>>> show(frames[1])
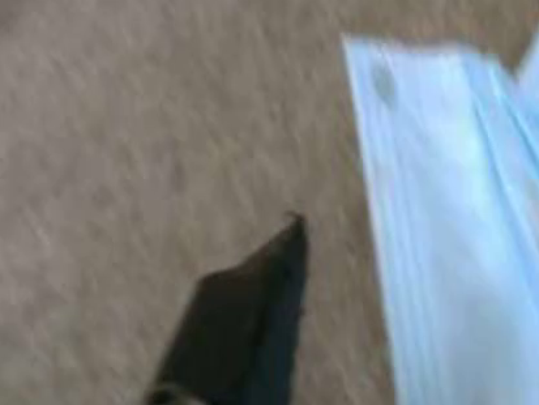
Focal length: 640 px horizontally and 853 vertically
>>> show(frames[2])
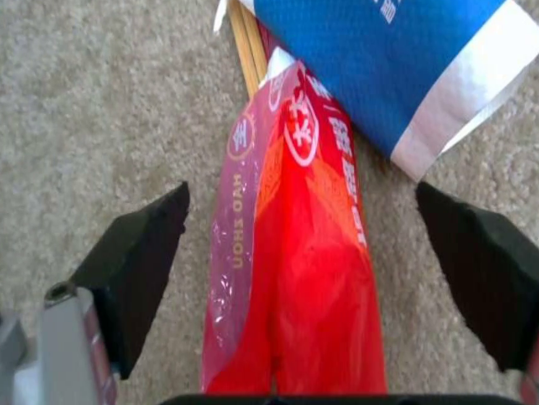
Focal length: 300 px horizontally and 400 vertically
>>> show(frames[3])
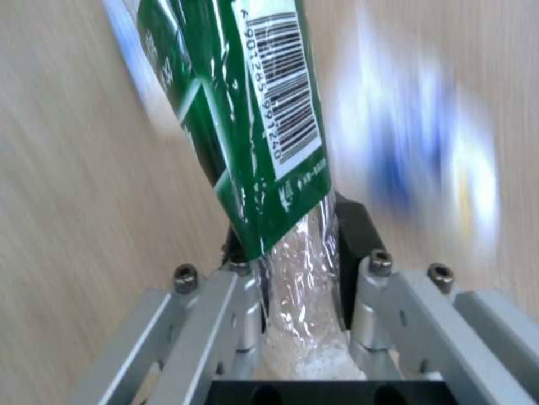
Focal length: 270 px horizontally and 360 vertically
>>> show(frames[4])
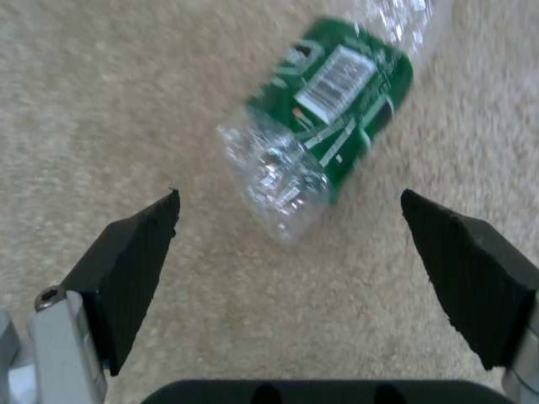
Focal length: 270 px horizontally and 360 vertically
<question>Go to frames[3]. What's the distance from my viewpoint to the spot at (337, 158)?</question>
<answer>8.3 inches.</answer>
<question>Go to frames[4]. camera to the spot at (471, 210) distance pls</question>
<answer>6.9 inches.</answer>
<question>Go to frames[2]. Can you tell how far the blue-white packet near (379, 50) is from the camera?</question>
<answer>4.3 inches.</answer>
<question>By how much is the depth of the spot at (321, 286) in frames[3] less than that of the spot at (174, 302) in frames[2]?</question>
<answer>1.7 inches.</answer>
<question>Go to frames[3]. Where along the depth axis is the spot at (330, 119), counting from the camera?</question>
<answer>8.5 inches.</answer>
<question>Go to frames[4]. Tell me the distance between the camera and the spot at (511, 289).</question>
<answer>2.9 inches.</answer>
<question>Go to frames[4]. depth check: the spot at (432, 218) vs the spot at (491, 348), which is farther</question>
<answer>The spot at (432, 218).</answer>
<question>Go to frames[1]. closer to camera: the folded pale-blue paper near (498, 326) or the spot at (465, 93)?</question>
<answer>The folded pale-blue paper near (498, 326).</answer>
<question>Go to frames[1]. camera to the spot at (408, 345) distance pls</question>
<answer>6.0 inches.</answer>
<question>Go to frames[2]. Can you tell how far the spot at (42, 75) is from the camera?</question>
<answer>6.7 inches.</answer>
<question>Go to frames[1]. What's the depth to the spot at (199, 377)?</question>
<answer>3.4 inches.</answer>
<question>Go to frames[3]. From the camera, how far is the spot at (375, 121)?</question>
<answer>8.1 inches.</answer>
